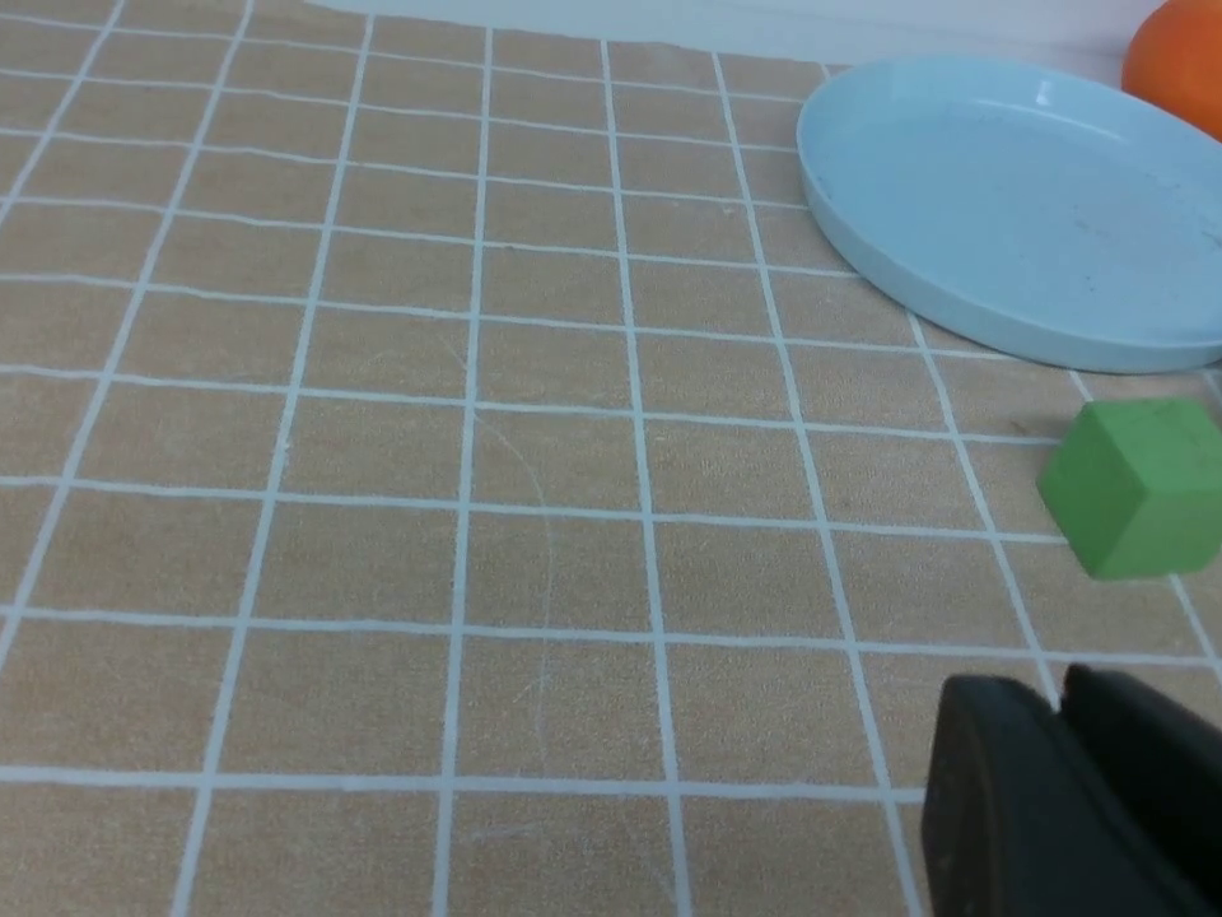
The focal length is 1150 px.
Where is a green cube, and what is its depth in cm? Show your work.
Pixel: (1148, 488)
Edge pixels: (1080, 409), (1205, 565)
Apparent span = sqrt((1205 - 1080)^2 + (565 - 409)^2) = 200 px
Physical span ≈ 5.4 cm
Distance = focal length * physical span / apparent span = 1150 * 5.4 / 200 = 31.1 cm
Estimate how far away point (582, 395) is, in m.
0.33
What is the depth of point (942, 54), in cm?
47.0
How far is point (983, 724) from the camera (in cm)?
10.3
